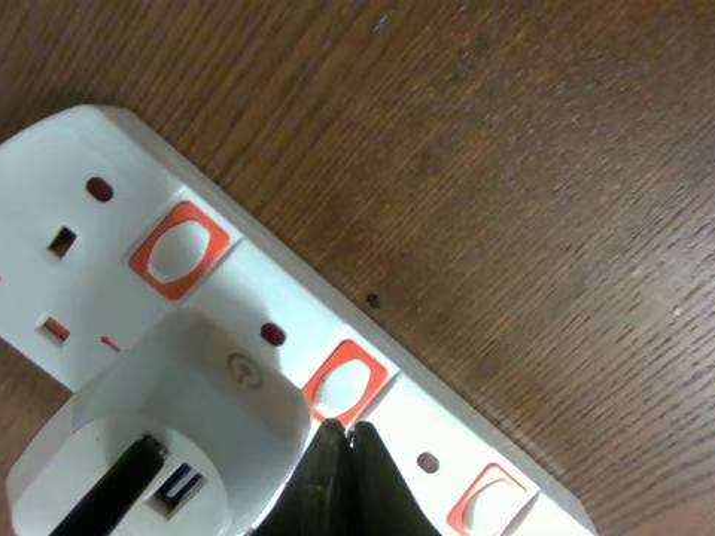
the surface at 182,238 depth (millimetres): 122
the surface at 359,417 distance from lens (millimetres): 131
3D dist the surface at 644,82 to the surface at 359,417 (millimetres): 117
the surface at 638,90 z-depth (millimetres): 128
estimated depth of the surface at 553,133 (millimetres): 133
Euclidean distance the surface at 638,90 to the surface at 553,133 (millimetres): 24
